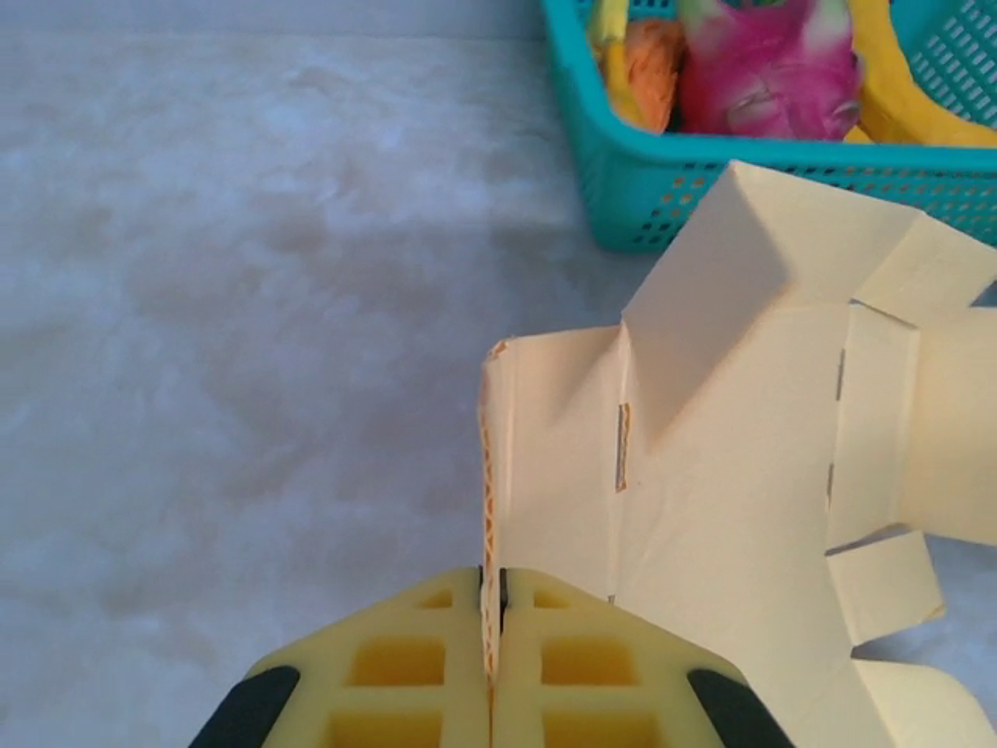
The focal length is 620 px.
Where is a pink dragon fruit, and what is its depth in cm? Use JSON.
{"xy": [773, 70], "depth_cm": 33.3}
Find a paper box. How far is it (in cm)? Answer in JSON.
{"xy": [732, 460], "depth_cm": 18.3}
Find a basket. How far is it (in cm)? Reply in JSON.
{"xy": [645, 179], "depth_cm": 29.8}
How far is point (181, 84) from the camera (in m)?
0.403
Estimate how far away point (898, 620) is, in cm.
24.5
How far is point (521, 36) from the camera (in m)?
0.476
